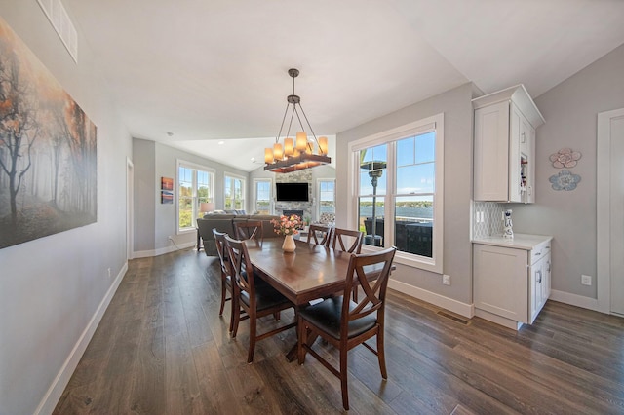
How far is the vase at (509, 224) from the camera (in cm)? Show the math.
Opposite edges: (508, 209), (508, 238)
True size ~ 36.2 cm
Size in pixels = 238 - 209 = 29 px
Focal length ~ 230 px
Depth = focal length * true size / size in pixels = 230 * 36.2 / 29 = 287.1 cm
